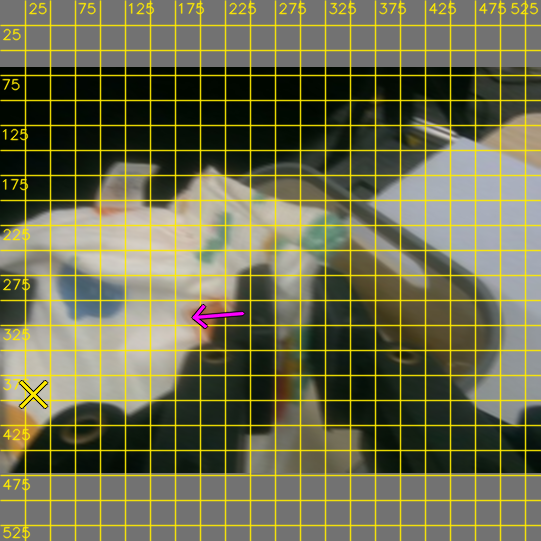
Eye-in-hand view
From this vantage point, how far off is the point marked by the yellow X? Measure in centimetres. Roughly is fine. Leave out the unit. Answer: 13
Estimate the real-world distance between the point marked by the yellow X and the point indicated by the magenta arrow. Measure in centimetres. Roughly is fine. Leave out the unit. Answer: 7
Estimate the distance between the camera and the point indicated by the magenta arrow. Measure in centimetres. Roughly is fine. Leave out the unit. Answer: 11
